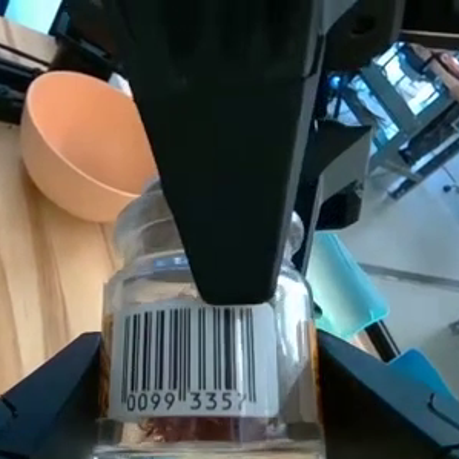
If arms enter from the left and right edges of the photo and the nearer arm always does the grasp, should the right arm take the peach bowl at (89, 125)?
No.
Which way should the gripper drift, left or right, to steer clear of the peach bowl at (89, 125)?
Right.
